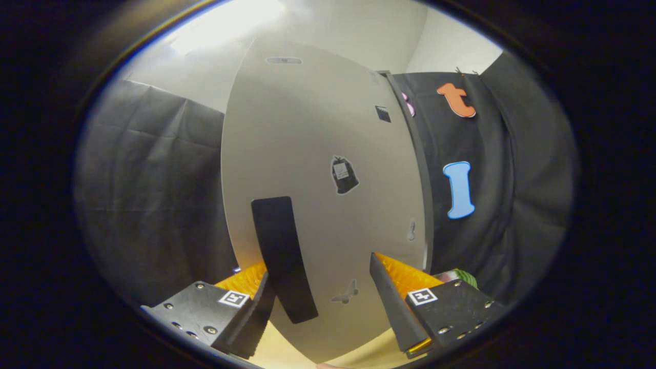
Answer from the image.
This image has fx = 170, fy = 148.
larger camera distance the spot at pixel (213, 154) or the spot at pixel (431, 132)	the spot at pixel (213, 154)
the spot at pixel (444, 240) z-depth	663 mm
the spot at pixel (436, 265) camera distance	674 mm
